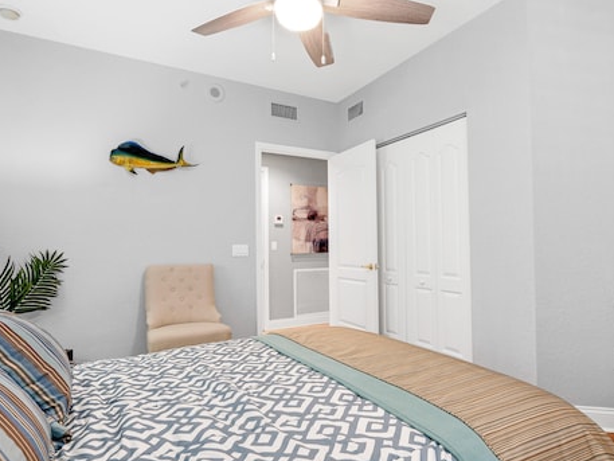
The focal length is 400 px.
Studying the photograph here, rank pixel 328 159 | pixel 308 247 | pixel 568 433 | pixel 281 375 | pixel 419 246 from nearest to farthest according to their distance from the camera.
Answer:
1. pixel 568 433
2. pixel 281 375
3. pixel 419 246
4. pixel 328 159
5. pixel 308 247

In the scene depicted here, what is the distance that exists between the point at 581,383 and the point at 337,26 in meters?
2.86

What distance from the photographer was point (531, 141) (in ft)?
7.65

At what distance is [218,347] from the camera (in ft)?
6.42

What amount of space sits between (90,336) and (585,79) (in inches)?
152

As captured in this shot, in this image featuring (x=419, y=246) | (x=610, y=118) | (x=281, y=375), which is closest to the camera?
(x=281, y=375)

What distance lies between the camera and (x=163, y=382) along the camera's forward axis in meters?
1.47

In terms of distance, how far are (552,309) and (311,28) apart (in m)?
2.16

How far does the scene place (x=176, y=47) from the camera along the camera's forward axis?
327 centimetres

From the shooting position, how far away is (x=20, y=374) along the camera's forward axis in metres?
1.15

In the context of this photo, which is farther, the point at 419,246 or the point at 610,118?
the point at 419,246

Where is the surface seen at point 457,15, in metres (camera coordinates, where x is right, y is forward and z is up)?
(1.05, 2.73, 1.50)

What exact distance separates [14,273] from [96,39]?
181 centimetres

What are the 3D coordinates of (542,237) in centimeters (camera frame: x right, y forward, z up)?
(144, 230, -4)

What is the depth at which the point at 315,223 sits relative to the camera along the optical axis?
5.68 m

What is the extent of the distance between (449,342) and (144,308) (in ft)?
8.13

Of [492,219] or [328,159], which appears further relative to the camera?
[328,159]

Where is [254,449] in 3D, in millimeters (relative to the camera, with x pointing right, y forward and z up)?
(-123, 951, -525)

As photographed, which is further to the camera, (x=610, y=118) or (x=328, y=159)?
(x=328, y=159)

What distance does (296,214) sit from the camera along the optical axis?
5.57 m

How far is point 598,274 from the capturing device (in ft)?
7.24

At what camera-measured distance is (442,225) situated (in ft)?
9.99

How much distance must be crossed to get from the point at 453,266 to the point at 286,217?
117 inches
